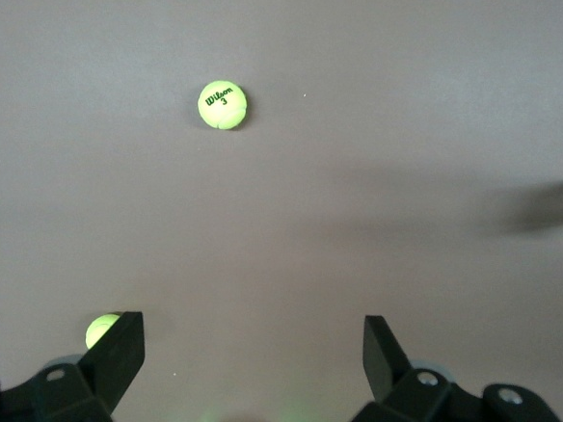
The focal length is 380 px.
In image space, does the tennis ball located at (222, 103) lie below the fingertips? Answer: No.
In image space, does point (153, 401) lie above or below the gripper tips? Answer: Below.
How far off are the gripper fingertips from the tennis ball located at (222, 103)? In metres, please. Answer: About 0.401 metres.
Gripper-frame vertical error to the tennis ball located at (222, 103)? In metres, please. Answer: Up: 0.156 metres.
